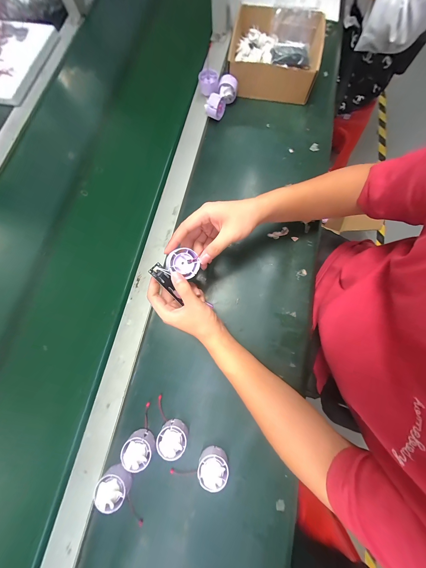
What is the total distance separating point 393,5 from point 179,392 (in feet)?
3.471

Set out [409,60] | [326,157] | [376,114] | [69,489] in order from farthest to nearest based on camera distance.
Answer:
[376,114], [409,60], [326,157], [69,489]

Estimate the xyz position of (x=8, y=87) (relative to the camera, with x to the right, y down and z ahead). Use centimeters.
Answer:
(-50.3, -48.6, 49.6)

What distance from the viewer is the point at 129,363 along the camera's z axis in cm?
37.6

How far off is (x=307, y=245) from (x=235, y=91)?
410 mm

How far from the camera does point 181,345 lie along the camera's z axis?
15.62 inches

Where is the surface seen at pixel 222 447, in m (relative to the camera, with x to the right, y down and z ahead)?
(0.016, 0.273, 0.354)

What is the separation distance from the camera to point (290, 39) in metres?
0.506

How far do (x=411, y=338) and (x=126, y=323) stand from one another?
43.1 centimetres

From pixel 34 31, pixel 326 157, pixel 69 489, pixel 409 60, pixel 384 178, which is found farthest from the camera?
pixel 409 60

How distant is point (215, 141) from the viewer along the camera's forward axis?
0.493m

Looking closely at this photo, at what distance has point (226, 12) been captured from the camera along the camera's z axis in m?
0.501

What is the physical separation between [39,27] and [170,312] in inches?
33.89

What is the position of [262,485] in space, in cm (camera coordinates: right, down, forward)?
(7.8, 31.8, 33.5)

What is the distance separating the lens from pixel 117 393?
14.52 inches

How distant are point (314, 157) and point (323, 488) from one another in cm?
60.2

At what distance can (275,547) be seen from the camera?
313 mm

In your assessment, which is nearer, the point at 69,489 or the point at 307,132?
the point at 69,489

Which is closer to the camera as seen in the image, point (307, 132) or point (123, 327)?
point (123, 327)

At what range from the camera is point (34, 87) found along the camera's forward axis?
520 millimetres

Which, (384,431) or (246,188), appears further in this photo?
(246,188)

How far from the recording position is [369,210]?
0.344 meters

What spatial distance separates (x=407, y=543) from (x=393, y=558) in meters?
0.023
